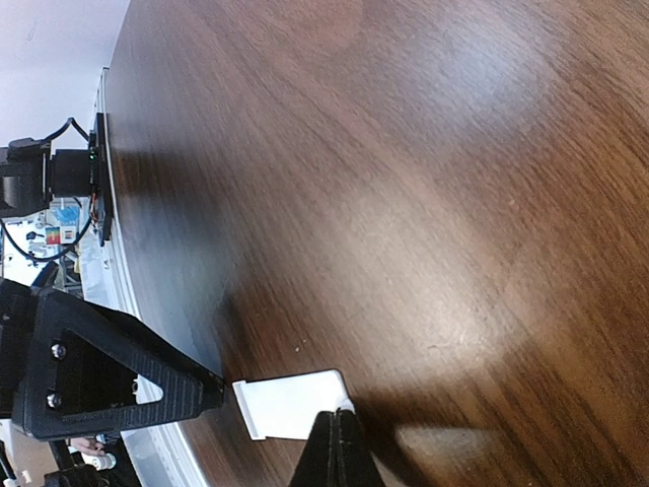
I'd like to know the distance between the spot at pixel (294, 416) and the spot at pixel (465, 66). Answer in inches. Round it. Roughly 5 inches.
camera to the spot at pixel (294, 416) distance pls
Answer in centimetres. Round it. Maybe 11 centimetres.
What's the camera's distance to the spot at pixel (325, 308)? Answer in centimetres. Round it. I'd estimate 10 centimetres.
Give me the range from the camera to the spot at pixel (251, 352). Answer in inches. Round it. Depth: 5 inches.
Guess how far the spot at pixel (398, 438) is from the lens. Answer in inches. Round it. About 3 inches.
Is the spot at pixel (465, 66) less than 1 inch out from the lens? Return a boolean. false
